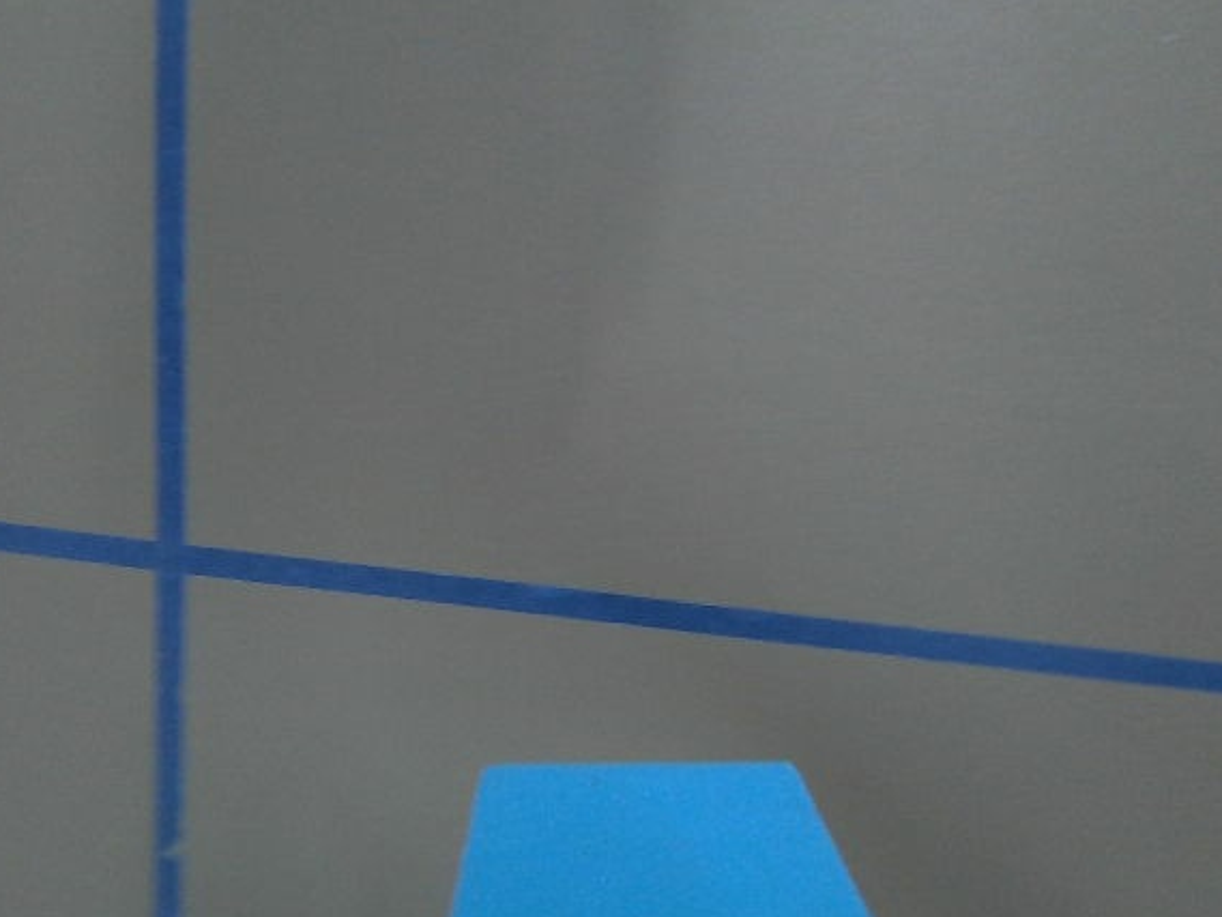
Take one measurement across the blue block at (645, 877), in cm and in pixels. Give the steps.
True size: about 5.1 cm
Edges: (460, 877), (849, 877)
Size in pixels = 849 - 460 = 389 px
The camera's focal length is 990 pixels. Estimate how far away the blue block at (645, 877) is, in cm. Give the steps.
Distance = focal length * true size / size in pixels = 990 * 5.1 / 389 = 13.0 cm
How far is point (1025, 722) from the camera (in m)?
0.32
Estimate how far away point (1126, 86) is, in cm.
29.5
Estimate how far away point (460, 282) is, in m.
0.32
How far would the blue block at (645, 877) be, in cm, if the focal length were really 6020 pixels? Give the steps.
Distance = focal length * true size / size in pixels = 6020 * 5.1 / 389 = 78.9 cm
